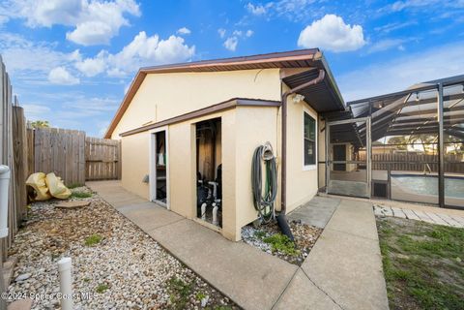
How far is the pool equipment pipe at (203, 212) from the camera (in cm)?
363.9
